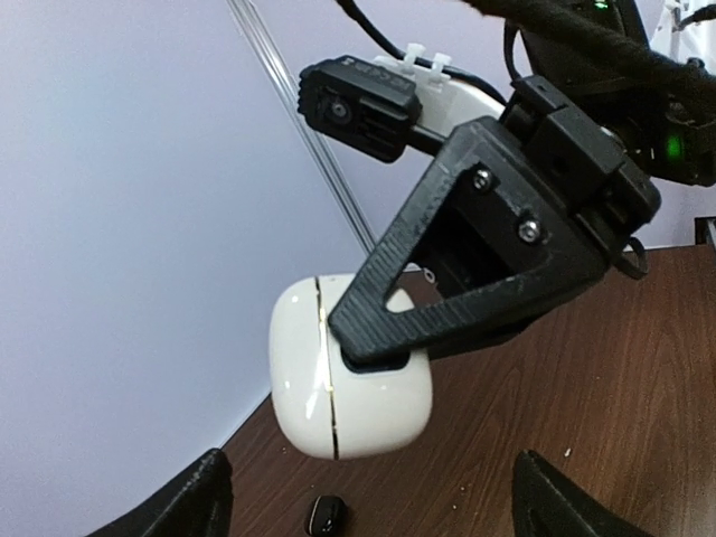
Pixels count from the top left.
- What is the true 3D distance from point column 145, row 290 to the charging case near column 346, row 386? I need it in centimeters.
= 58.1
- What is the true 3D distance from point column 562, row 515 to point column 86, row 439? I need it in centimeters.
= 64.4
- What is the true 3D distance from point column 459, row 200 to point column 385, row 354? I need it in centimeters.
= 5.6
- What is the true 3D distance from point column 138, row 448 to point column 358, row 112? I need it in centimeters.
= 61.8
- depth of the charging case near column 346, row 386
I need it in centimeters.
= 9.2
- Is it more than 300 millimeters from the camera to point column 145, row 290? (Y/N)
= Y.
